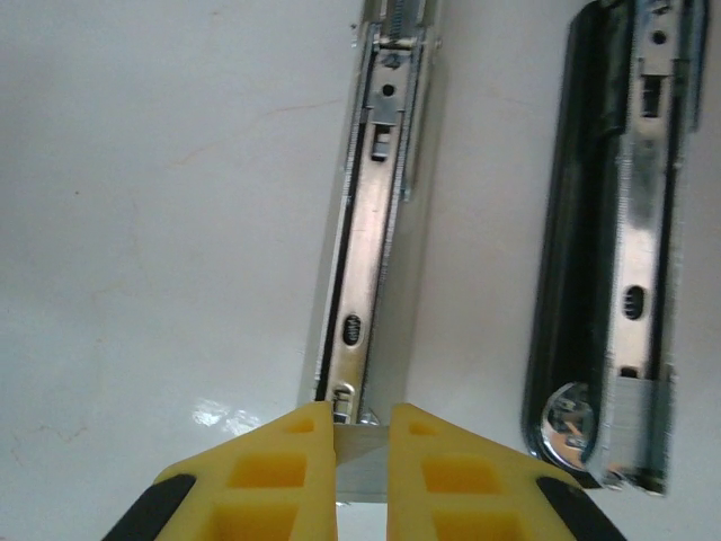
the staples at 361,457 distance from lens (mm) = 94
distance from camera to pixel 550,522 (mm) = 54
point-to-point distance pixel 580,65–the staples at 361,457 (mm) = 131
